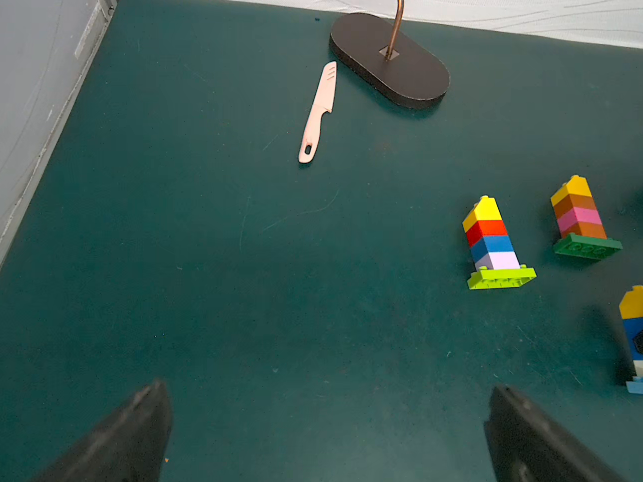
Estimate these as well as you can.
1. How far in front of the tool tip does the blue brick located at (492,244) sit along the approach axis, ignoring sideways offset in cm? Format: JSON
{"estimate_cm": 25.6}
2. Gripper needs to go left or right to reach the yellow plastic lego brick located at (642,302)? Format: JSON
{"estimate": "right"}
3. Along the direction of approach, how far does the yellow plastic lego brick located at (642,302) lie ahead of the tips in cm? Format: JSON
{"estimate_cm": 20.3}
